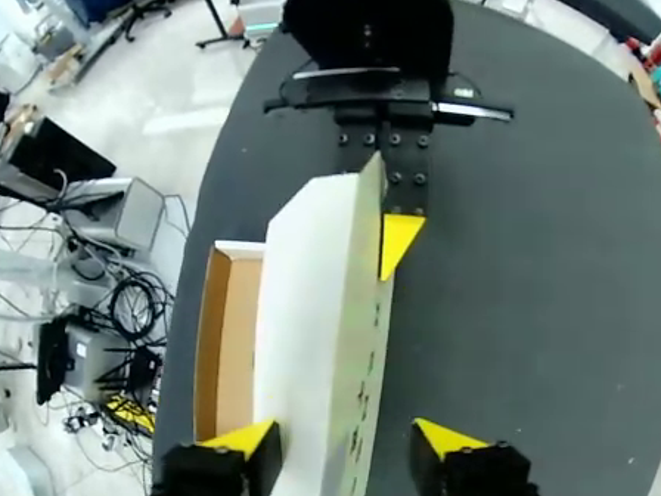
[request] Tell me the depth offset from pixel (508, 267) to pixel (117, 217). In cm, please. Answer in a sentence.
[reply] Along the viewing axis, pixel (117, 217) lies beyond pixel (508, 267) by 57.2 centimetres.
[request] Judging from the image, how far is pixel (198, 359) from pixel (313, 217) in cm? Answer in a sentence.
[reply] The real-world distance between pixel (198, 359) and pixel (313, 217) is approximately 19.0 centimetres.
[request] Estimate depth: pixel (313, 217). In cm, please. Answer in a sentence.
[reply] From where the picture was taken, pixel (313, 217) is about 12.0 centimetres away.
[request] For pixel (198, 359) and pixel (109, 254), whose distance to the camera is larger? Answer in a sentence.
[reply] Of pixel (198, 359) and pixel (109, 254), the one farther from the camera is pixel (109, 254).
